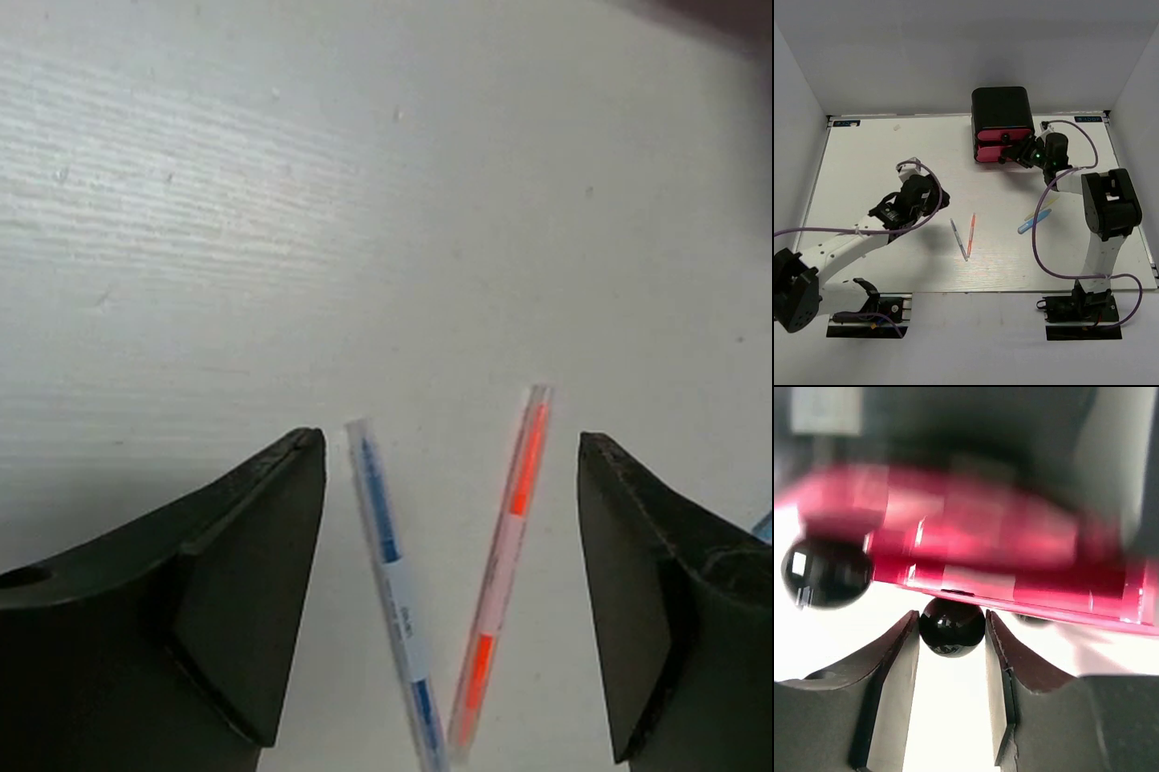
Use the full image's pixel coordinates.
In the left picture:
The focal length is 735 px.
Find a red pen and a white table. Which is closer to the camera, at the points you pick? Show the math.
Red pen: pixel (506, 584), depth ≈ 29.6 cm
White table: pixel (174, 155), depth ≈ 23.1 cm
Depths: 23.1 < 29.6
Closer: white table
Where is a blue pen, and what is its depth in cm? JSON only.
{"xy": [398, 610], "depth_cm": 27.0}
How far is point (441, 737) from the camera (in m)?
0.284
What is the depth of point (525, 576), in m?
0.303
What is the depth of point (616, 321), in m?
0.321
